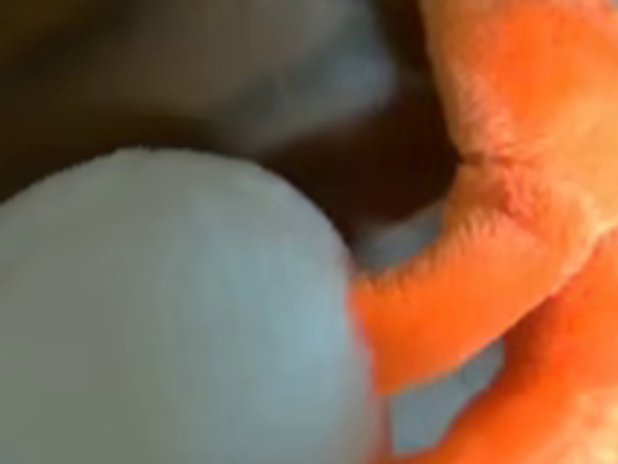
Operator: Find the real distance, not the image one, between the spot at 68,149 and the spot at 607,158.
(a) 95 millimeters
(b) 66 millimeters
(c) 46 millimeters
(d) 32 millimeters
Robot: b
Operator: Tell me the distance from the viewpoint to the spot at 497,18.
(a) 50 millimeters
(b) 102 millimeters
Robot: b
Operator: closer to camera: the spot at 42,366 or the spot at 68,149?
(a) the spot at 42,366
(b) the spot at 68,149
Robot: a
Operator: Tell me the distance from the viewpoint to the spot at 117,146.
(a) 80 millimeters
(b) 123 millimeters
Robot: b
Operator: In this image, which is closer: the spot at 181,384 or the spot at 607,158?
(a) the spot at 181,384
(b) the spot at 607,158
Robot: a
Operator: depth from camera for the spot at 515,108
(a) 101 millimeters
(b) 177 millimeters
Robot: a
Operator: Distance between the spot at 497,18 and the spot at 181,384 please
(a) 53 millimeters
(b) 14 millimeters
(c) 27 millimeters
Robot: a
